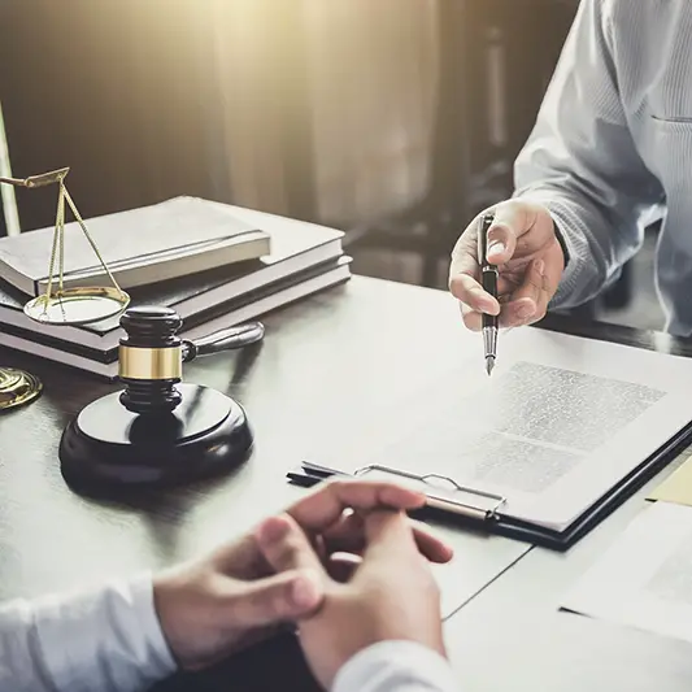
**Does the clipboard clip seen at x=432, y=500 or the silver and black pen seen at x=490, y=288 sit farther from the camera?**
the silver and black pen

**The clipboard clip seen at x=432, y=500 — how long is it (m)?**
0.14 metres

**How long would the silver and black pen seen at x=490, y=288 be if I held it up to a ruler (m)?**
0.13 metres

**Find the depth of the open document seen at x=542, y=422. Measure in m.**
1.44 metres

